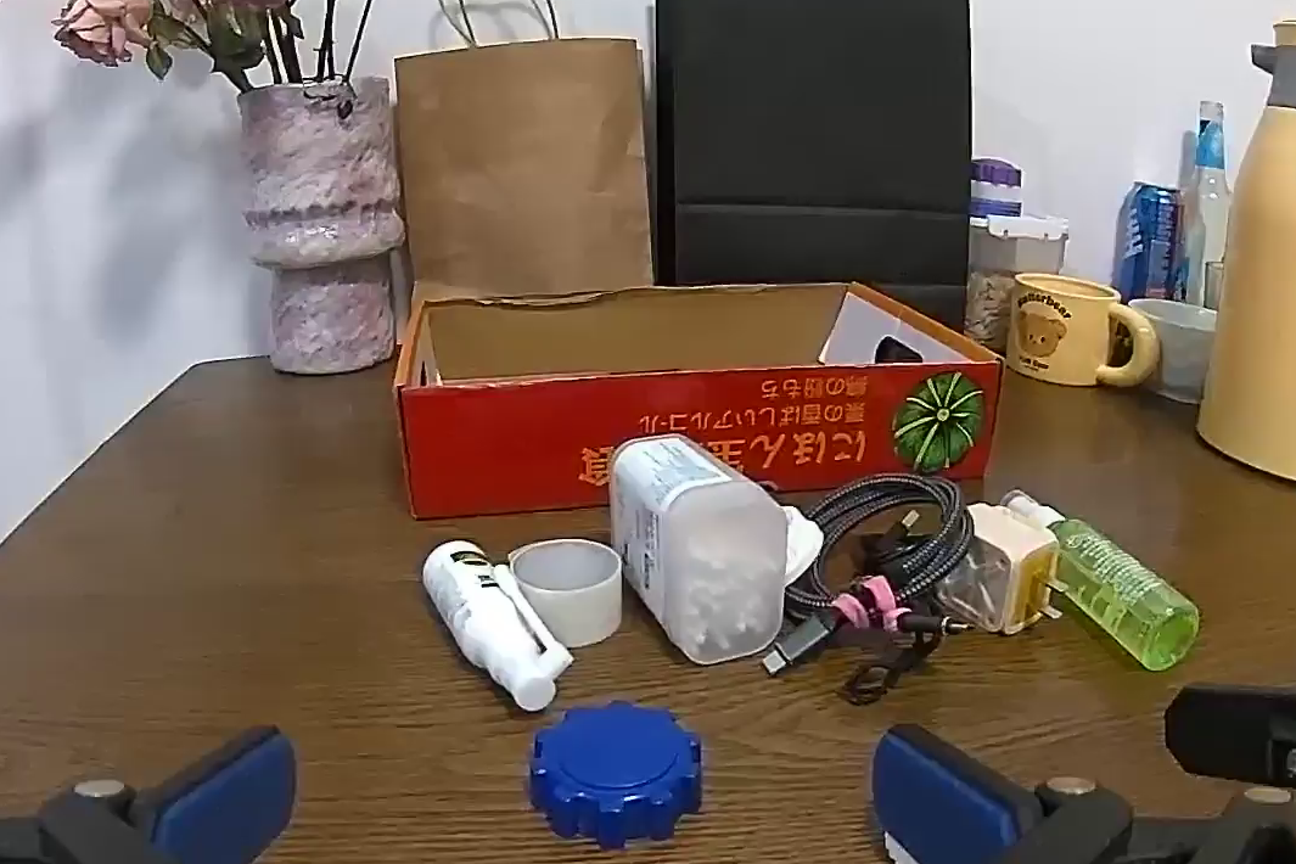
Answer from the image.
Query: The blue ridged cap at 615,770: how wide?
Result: Somewhere near 5.1 cm.
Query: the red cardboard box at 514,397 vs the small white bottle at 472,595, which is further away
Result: The red cardboard box is the more distant one.
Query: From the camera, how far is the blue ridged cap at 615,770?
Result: 26.1 cm, roughly.
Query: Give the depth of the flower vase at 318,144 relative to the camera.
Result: The camera is 63.4 cm from the flower vase at 318,144.
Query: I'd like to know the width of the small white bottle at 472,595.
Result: The small white bottle at 472,595: about 3.0 cm.
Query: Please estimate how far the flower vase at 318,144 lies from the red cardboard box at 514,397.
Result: About 34.4 cm, straight-line.
